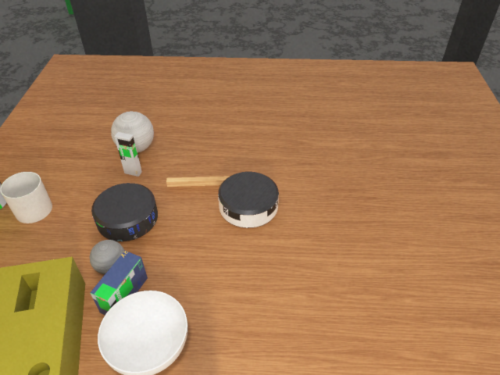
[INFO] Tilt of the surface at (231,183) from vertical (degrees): 90
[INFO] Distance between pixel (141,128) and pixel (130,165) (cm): 6
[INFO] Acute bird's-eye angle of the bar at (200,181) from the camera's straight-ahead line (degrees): 88
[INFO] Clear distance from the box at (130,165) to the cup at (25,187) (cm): 11
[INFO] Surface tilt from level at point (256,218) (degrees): 89
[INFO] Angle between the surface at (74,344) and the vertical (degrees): 0
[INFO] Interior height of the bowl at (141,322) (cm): 3
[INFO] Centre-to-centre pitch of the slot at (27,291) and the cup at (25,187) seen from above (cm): 19
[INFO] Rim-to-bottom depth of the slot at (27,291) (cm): 3
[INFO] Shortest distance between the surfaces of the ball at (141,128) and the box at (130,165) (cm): 2
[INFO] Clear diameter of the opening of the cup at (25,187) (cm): 5
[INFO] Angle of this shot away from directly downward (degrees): 45
